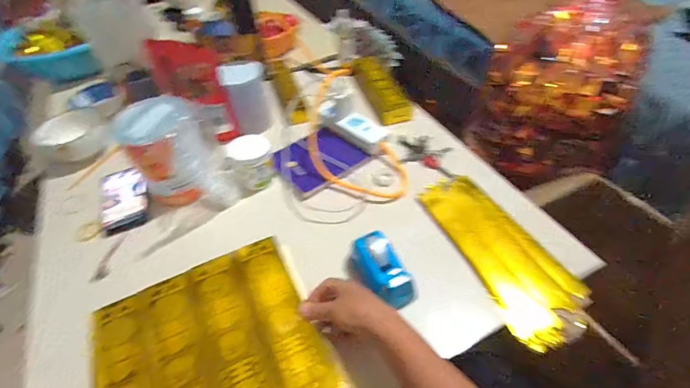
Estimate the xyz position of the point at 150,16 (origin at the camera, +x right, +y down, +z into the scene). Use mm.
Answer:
(-707, -642, 1316)

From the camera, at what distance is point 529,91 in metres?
0.916

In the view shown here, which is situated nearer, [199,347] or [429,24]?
[199,347]

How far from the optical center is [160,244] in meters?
0.635

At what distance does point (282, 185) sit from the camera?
697mm

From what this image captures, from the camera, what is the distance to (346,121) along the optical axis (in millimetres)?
772

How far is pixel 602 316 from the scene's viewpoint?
762mm

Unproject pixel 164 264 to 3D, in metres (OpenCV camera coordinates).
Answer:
(-0.319, 0.124, 0.640)

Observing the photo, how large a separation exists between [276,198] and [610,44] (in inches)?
32.14

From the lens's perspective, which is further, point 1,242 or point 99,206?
point 1,242

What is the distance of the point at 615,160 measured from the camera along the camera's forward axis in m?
0.830

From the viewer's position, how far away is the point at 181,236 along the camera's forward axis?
65.2 cm

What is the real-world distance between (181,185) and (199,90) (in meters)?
0.186

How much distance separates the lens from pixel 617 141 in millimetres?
822

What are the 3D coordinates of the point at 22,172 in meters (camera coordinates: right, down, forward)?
(-1.121, -0.074, 1.261)

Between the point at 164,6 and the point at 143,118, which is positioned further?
the point at 164,6

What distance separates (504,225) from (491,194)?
8.1cm

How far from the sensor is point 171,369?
1.493 feet

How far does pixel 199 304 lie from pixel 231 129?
37.8 centimetres

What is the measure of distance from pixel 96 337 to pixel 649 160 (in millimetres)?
1072

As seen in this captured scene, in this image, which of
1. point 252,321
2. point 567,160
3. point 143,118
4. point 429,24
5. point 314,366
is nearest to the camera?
point 314,366

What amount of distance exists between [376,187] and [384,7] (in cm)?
123.2

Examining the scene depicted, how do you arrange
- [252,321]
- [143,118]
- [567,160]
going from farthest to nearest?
[567,160]
[143,118]
[252,321]
